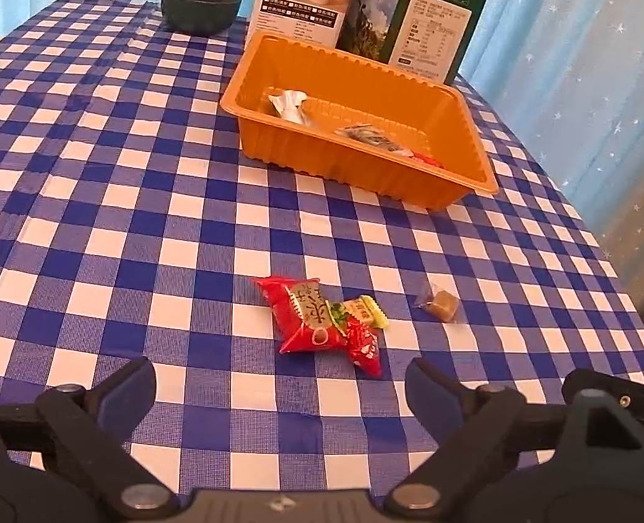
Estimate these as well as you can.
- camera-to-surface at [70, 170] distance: 36 centimetres.
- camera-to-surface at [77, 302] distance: 28 centimetres.
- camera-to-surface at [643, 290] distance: 115 centimetres.
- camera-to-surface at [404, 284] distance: 39 centimetres.
